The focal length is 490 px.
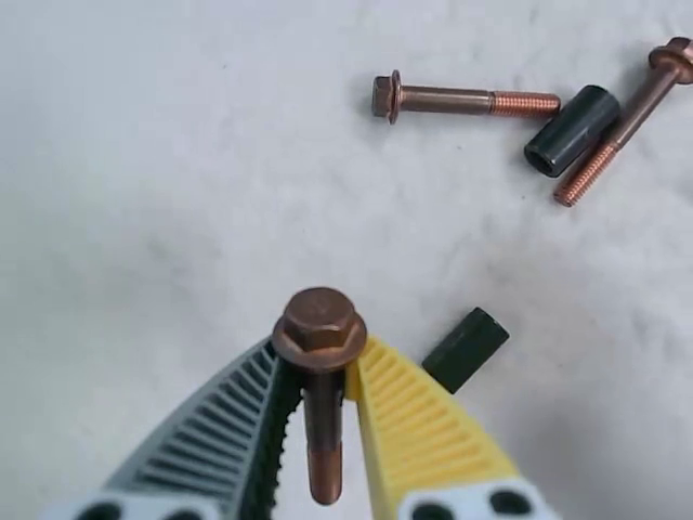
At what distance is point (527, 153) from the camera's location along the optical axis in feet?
0.63

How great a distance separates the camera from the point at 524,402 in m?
0.20

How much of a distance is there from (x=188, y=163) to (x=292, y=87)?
0.184ft

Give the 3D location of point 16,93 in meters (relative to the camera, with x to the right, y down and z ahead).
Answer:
(-0.149, -0.076, 0.219)

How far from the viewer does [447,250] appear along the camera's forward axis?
0.20 metres

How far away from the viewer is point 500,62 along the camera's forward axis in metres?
0.20

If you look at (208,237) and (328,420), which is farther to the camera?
(208,237)

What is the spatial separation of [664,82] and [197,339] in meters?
0.21

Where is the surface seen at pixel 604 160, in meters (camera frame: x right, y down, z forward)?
(0.098, -0.039, 0.189)

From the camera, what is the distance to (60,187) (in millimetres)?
219

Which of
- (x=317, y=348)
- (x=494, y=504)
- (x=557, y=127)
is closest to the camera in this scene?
(x=494, y=504)

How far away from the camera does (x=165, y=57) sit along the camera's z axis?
0.21m

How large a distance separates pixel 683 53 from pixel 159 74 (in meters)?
0.21

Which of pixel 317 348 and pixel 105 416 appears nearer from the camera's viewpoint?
pixel 317 348

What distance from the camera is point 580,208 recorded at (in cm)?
19.4

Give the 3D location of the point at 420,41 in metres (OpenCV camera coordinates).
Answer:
(0.029, -0.090, 0.199)

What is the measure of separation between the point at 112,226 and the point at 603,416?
0.22 metres

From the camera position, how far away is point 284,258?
0.21 metres

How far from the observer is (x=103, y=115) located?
0.21m

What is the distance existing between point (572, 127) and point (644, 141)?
0.03 m

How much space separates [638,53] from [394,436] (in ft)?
0.61

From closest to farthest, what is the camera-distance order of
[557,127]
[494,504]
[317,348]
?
1. [494,504]
2. [317,348]
3. [557,127]
